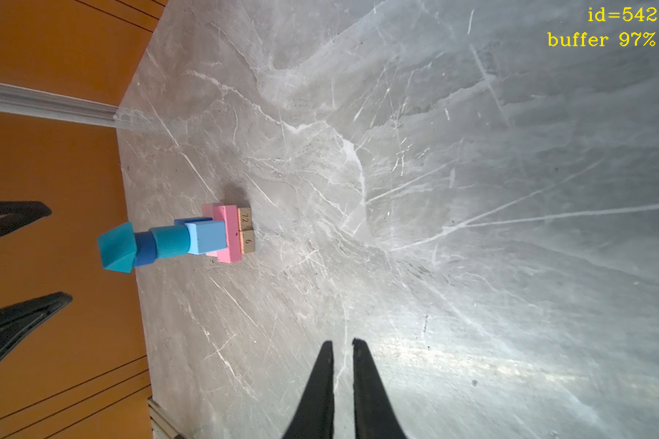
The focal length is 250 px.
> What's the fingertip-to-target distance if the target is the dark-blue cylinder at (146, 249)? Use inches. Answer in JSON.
{"answer_in": 9.0}
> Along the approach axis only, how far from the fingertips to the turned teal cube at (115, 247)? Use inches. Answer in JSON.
{"answer_in": 4.8}
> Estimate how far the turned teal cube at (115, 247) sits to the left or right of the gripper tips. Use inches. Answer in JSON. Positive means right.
{"right_in": -7.8}
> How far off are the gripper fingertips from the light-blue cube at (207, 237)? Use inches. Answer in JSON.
{"answer_in": 8.6}
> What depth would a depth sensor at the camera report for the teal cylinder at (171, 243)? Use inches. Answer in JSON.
{"answer_in": 9.6}
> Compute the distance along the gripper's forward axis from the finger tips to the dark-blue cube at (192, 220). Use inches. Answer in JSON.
{"answer_in": 7.1}
